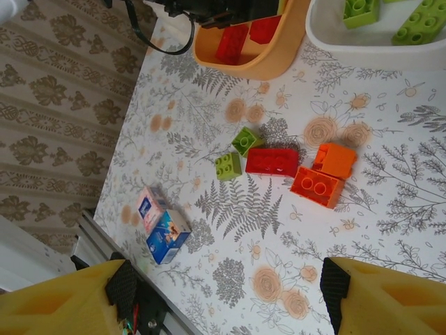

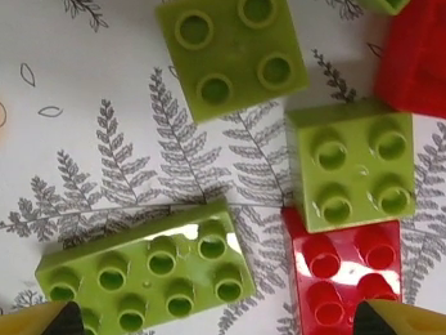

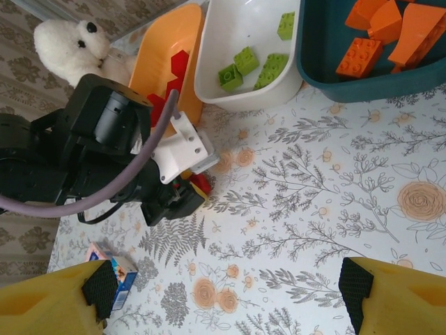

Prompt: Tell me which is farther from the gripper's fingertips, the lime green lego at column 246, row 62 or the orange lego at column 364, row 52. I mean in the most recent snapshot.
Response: The lime green lego

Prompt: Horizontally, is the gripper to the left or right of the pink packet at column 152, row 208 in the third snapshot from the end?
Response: Right

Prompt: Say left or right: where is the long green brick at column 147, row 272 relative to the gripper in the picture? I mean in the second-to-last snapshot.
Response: Left

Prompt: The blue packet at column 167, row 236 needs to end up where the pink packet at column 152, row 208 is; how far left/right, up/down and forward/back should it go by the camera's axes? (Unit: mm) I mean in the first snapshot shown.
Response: 35 mm to the left / 38 mm up / 42 mm forward

